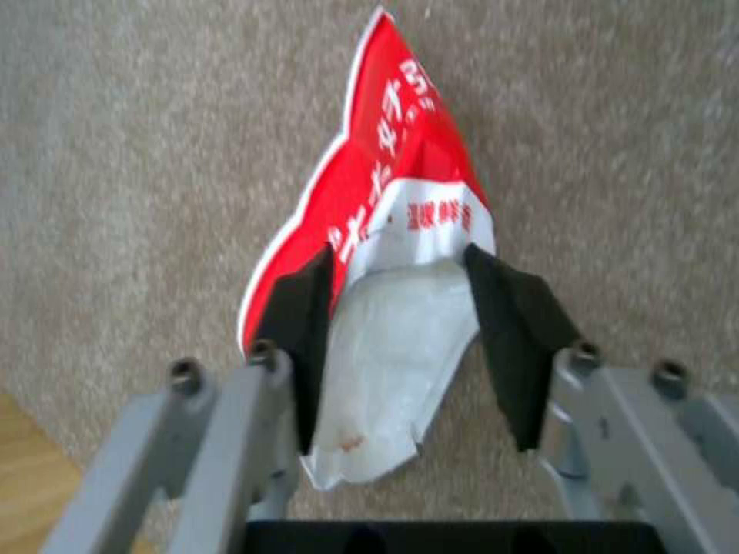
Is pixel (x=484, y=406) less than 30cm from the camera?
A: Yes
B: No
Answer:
A
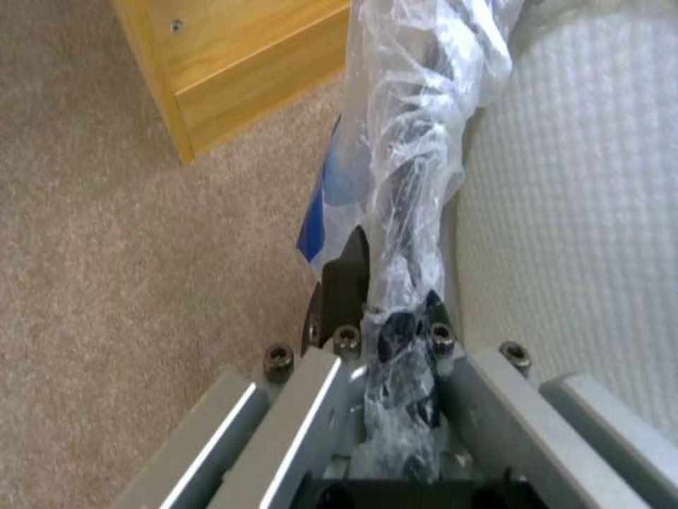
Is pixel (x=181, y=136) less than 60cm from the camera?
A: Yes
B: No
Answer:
A
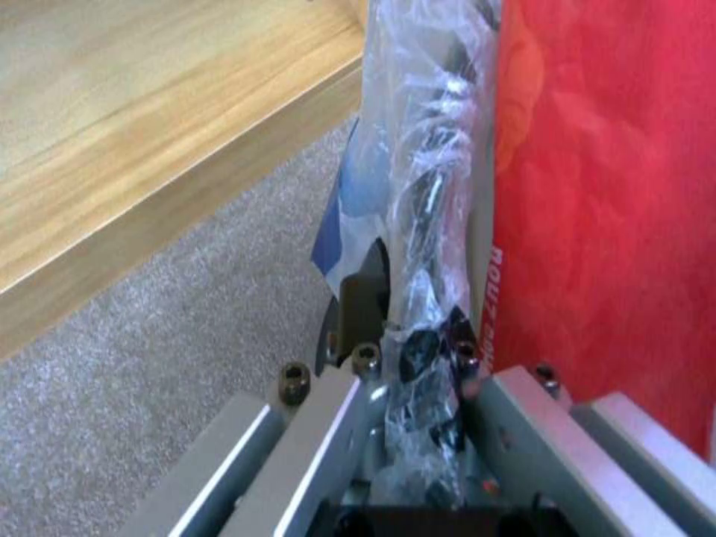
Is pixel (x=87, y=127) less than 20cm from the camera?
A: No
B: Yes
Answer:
A
